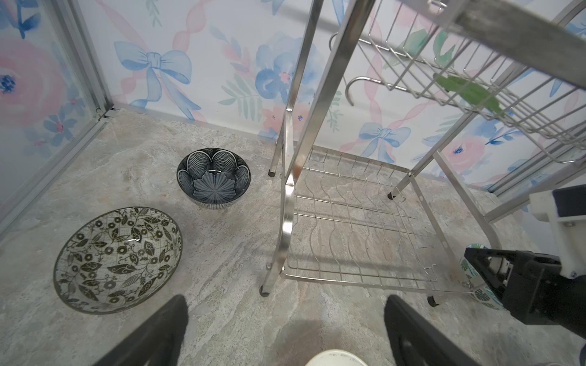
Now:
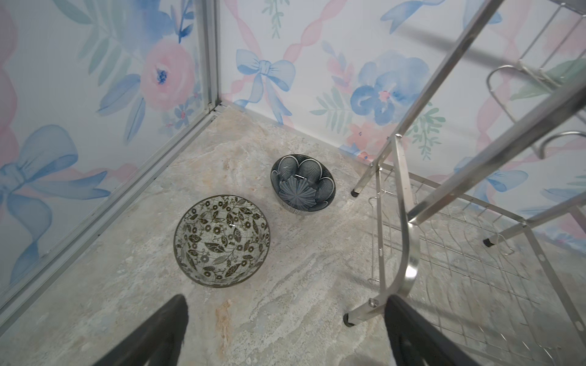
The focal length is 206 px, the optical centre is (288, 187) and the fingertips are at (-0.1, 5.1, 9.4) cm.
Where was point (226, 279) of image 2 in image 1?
[139, 298]
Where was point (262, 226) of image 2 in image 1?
[173, 231]
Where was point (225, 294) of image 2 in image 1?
[144, 314]
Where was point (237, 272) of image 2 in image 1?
[153, 286]
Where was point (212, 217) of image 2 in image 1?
[112, 237]
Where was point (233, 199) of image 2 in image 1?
[133, 210]
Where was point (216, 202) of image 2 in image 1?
[111, 219]
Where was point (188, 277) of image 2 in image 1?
[84, 312]
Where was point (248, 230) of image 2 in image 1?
[160, 239]
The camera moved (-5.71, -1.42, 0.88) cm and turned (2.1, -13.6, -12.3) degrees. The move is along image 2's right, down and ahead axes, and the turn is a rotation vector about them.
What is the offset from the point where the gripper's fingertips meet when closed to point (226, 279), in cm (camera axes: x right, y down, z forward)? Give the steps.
In image 1: (139, 298)
Lens distortion: small
With the camera's turn undone = (139, 298) rotated by (-2.1, 13.6, 12.3) degrees = (184, 266)
Shift in x = 184 - 226 = -42 px
Pixels from centre = 184 - 288 = -104 px
Depth = (focal length * move right - pixels from centre * move ahead) / shift = (206 * (-5.71) - (-104) * 0.88) / (-42) = (-1176.26 - (-91.52)) / (-42) = -1084.74 / (-42) = 25.8 cm
Right of the camera: about -7.8 cm
Down from the camera: about 10.8 cm
From the fingertips = (right, down, depth) - fingertips = (-7.8, 10.8, 25.8) - (-0.1, 5.1, 9.4) = (-7.7, 5.7, 16.4) cm
Would the fingertips close on that exact spot? no
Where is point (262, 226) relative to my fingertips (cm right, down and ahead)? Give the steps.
In image 1: (173, 231)
Lens distortion: small
With the camera's turn undone = (173, 231) rotated by (-2.1, 13.6, 12.3) degrees = (223, 216)
Shift in x = 223 - 262 = -39 px
Pixels from centre = 223 - 288 = -65 px
Depth = (focal length * move right - pixels from centre * move ahead) / shift = (206 * (-5.71) - (-65) * 0.88) / (-39) = (-1176.26 - (-57.2)) / (-39) = -1119.06 / (-39) = 28.7 cm
Right of the camera: about -3.6 cm
Down from the camera: about 5.1 cm
From the fingertips = (right, down, depth) - fingertips = (-3.6, 5.1, 28.7) - (-0.1, 5.1, 9.4) = (-3.5, 0.0, 19.3) cm
Would the fingertips close on that exact spot? no
